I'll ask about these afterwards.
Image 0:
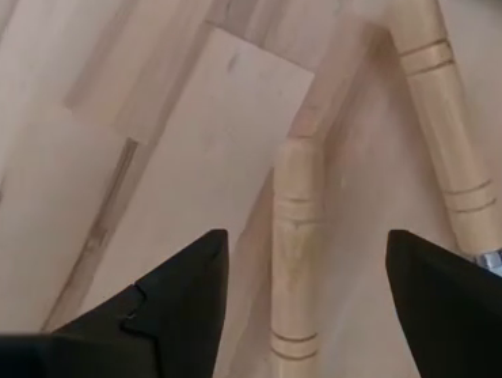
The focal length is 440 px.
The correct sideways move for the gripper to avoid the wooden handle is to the left.
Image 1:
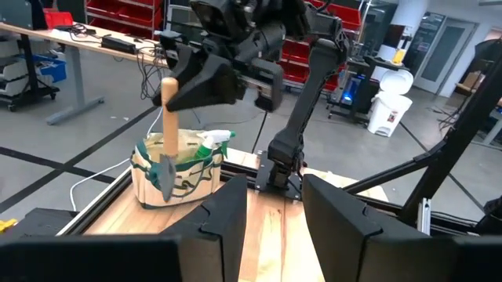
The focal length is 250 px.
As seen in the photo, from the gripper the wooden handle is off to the left.
